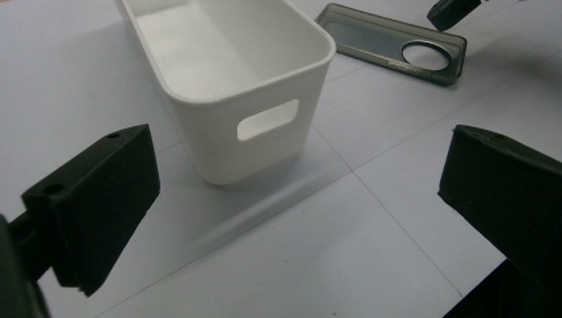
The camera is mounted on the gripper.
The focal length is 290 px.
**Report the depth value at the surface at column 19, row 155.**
about 22 centimeters

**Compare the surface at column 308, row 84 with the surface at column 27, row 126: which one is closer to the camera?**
the surface at column 308, row 84

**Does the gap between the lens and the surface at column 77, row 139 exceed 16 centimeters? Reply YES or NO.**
YES

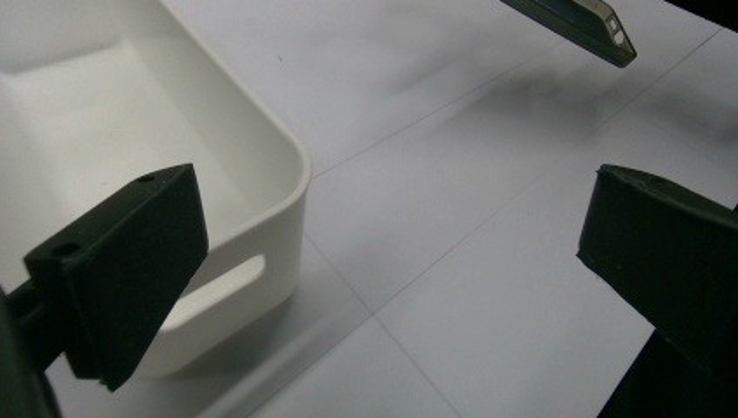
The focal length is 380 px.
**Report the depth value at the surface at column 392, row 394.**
about 18 centimeters

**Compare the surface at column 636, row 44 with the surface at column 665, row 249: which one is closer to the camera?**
the surface at column 665, row 249

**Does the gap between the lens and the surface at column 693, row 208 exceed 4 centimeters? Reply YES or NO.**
YES

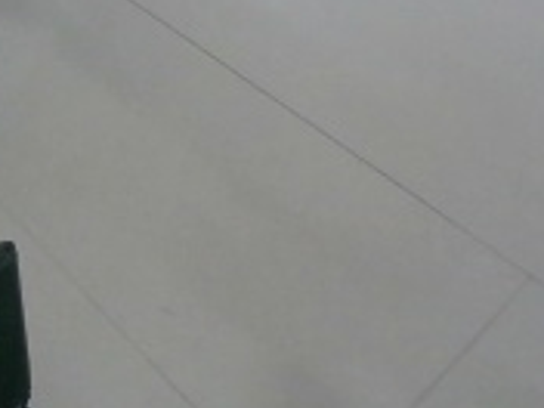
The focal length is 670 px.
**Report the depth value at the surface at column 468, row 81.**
about 23 centimeters

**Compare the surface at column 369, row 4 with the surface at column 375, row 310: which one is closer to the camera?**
the surface at column 375, row 310

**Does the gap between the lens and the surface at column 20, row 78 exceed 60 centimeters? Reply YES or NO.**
NO

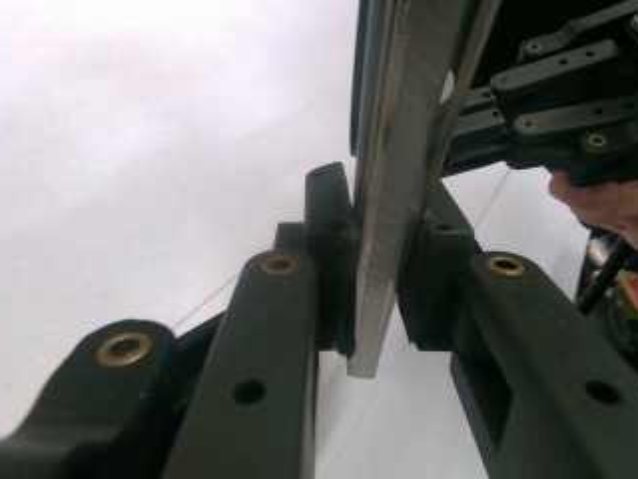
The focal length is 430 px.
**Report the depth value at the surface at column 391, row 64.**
about 6 centimeters

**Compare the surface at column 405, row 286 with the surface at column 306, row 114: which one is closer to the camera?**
the surface at column 405, row 286

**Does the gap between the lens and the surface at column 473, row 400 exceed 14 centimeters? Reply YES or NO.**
NO

